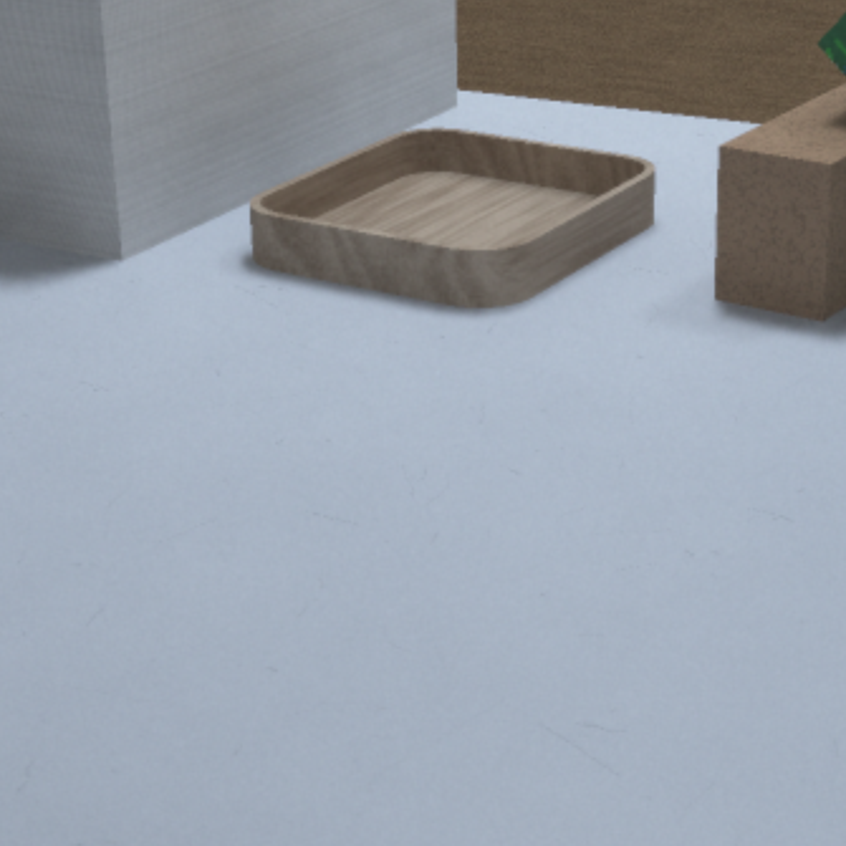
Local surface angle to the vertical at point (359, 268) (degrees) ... 0
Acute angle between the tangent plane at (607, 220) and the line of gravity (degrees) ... 0
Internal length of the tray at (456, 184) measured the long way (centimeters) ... 9.5
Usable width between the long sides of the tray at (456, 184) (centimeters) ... 8.5
